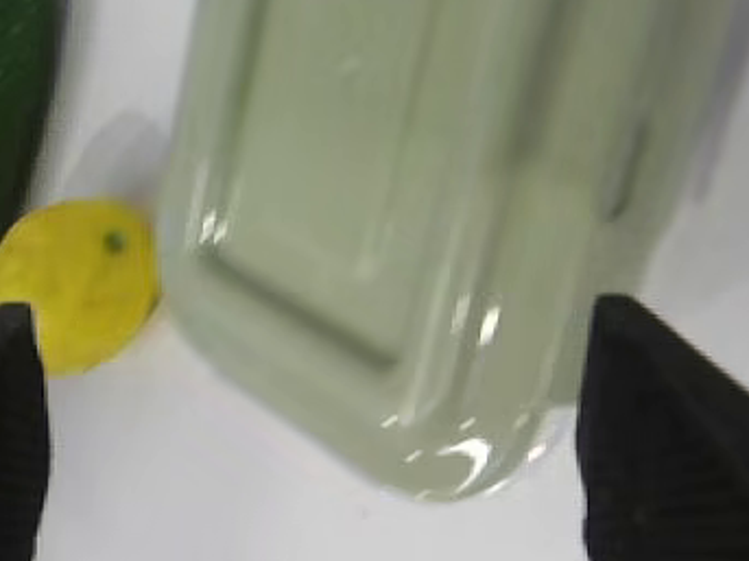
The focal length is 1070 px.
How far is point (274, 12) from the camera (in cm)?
21.0
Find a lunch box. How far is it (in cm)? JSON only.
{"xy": [431, 66], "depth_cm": 18.4}
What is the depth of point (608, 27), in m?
0.165
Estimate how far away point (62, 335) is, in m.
0.306
